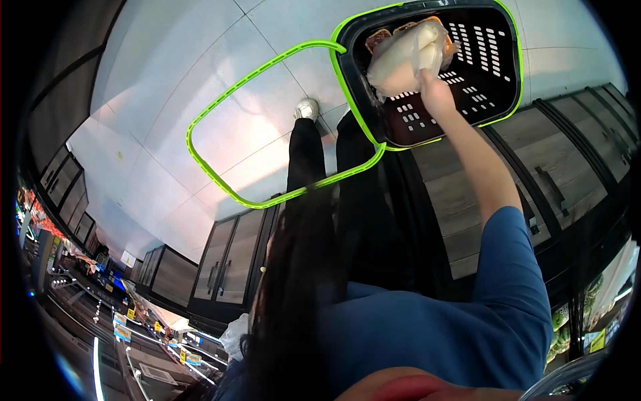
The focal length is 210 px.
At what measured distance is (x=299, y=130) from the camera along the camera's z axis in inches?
34.87

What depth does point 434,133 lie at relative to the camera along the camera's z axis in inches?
19.44

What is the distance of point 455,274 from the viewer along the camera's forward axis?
1.664 ft

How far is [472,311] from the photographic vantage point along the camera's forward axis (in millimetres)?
144

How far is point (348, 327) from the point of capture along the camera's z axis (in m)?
0.176

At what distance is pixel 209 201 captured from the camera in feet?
4.940

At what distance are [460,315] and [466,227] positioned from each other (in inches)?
21.01

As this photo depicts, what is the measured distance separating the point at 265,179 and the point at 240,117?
0.412 meters

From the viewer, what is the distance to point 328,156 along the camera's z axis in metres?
0.909

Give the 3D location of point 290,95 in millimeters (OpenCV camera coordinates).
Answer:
(-176, -442, 827)

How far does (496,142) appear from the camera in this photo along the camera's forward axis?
2.236 feet

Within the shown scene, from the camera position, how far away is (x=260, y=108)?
0.871m

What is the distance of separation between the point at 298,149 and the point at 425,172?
56.0 cm

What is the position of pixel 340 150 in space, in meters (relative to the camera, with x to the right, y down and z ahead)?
(0.038, -0.175, 0.801)

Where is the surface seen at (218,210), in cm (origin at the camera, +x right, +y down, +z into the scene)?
(-95.5, 13.7, 156.6)

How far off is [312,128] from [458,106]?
2.038 ft
